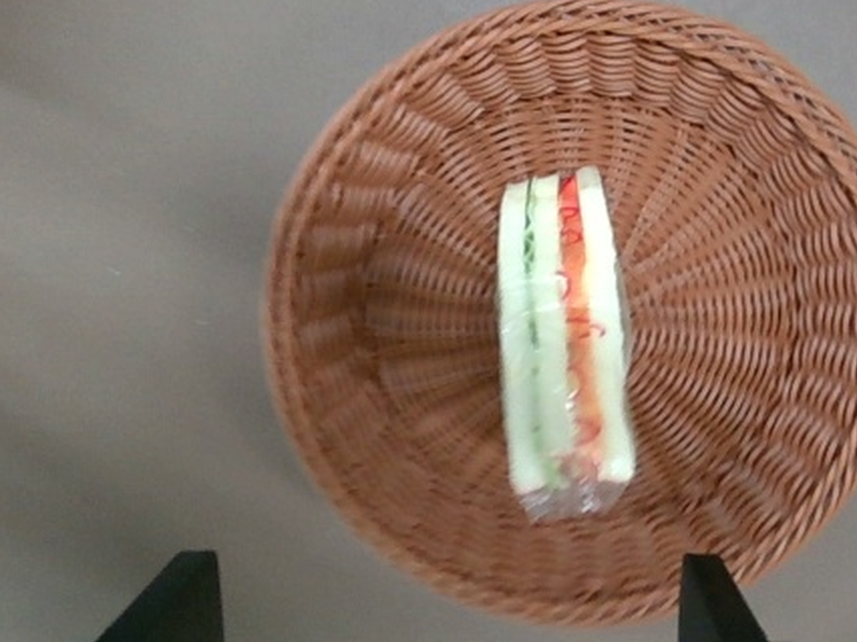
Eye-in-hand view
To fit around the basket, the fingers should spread 28.7 centimetres.
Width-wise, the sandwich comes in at 5.0 centimetres.
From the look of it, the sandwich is 30.8 centimetres from the camera.
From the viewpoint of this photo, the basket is 38.9 centimetres away.
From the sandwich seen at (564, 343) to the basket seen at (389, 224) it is 12.8 centimetres.
